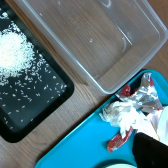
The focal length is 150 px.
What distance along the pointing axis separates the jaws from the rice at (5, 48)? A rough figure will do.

Approximately 27 centimeters

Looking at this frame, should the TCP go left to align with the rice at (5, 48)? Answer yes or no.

Yes

